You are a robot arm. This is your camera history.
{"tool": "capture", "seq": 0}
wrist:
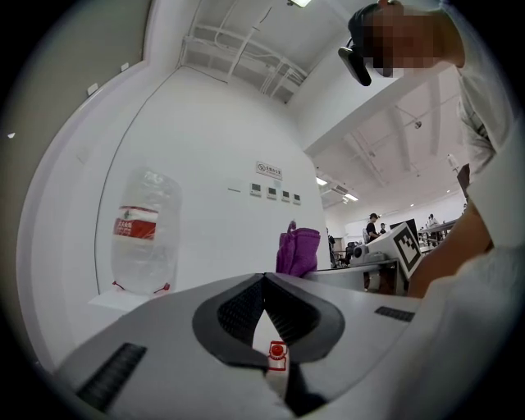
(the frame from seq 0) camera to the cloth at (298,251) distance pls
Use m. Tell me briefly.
Close to 0.14 meters.
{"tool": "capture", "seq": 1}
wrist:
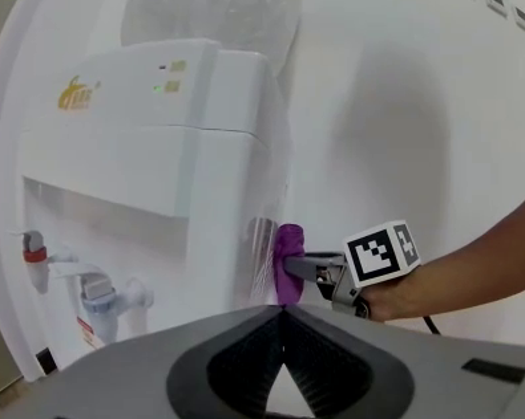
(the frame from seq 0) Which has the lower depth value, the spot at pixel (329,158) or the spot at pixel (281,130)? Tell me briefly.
The spot at pixel (281,130), by the look of it.
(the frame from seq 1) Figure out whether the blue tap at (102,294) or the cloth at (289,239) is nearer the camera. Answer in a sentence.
That's the blue tap.
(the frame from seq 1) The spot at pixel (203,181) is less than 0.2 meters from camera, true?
yes
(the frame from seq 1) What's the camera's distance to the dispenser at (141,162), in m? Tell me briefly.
Estimated at 0.11 meters.
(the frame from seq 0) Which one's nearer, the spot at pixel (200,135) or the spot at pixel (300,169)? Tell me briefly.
Closer: the spot at pixel (200,135)
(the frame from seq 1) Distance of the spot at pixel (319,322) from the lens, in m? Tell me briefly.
Depth: 0.08 meters.
